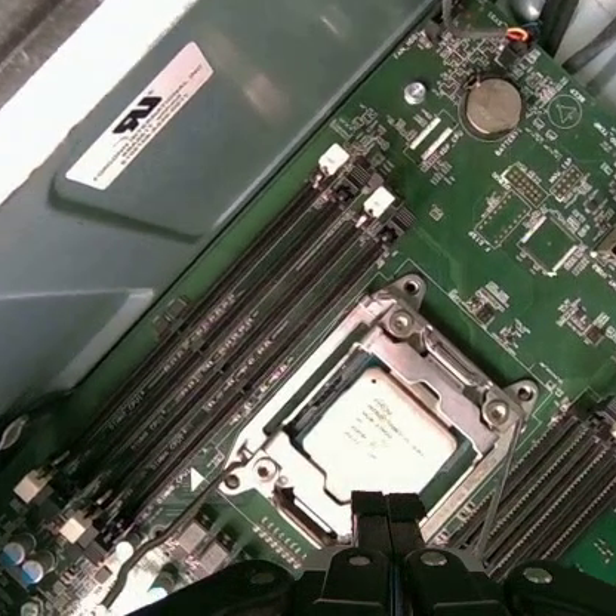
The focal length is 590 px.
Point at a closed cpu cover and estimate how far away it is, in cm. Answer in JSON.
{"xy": [449, 360], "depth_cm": 20.4}
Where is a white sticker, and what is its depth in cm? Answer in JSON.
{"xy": [157, 119], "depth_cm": 10.3}
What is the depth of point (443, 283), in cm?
21.1
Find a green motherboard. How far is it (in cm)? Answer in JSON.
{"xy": [563, 290], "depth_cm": 21.1}
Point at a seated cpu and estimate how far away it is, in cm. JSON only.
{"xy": [373, 430], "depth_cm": 20.1}
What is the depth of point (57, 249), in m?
0.111
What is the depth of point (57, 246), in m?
0.110
